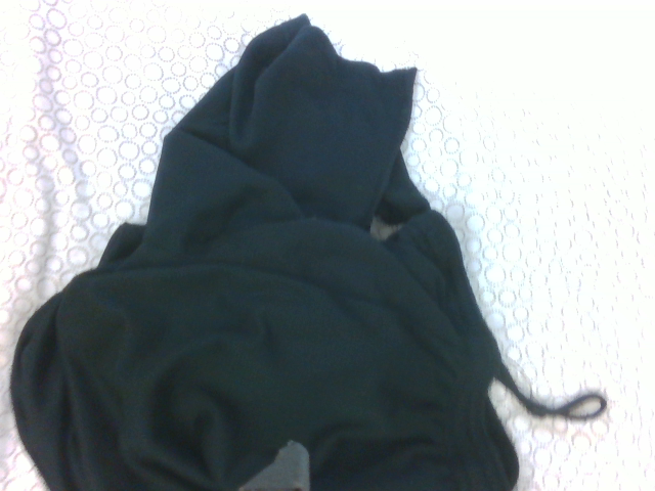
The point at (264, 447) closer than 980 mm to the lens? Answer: Yes.
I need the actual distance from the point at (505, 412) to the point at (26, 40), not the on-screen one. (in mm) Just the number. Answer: 526
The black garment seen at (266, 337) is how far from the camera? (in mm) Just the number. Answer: 471
